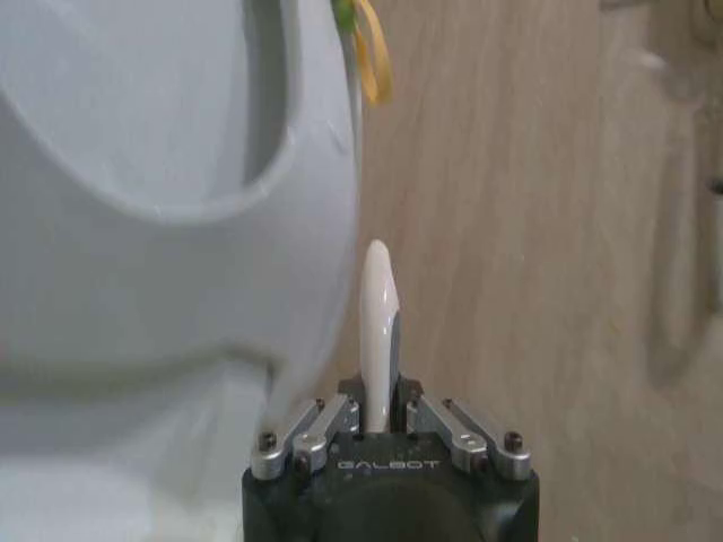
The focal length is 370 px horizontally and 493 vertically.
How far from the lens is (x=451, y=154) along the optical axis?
674 millimetres

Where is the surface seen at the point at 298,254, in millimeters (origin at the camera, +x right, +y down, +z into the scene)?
(-49, -11, 281)

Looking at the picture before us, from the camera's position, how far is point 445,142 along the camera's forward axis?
68.6 cm

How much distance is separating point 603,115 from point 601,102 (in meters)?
0.020

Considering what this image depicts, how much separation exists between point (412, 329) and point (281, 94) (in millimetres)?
389

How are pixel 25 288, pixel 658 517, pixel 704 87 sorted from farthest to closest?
pixel 704 87 → pixel 658 517 → pixel 25 288

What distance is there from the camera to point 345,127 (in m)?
0.325

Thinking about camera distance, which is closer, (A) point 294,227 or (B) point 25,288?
(B) point 25,288

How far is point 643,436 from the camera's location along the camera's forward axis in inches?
17.00

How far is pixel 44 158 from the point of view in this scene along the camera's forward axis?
15.2 cm

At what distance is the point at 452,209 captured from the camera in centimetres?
64.1

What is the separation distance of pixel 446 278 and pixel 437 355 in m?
0.098

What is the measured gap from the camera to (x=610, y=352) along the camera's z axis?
0.471m

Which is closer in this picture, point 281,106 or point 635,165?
point 281,106

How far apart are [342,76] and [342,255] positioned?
131 mm

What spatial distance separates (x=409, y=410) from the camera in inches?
6.73

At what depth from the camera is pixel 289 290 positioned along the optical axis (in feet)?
0.932

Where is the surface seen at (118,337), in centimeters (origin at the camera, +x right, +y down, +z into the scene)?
(-13.6, 2.6, 20.2)

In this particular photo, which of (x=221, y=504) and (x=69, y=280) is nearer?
(x=69, y=280)

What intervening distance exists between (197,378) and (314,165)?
14.6cm

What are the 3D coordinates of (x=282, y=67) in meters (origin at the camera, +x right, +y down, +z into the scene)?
(-0.067, -0.130, 0.306)

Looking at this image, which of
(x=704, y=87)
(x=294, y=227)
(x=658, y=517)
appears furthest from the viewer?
(x=704, y=87)

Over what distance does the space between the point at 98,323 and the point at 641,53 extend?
2.406 feet
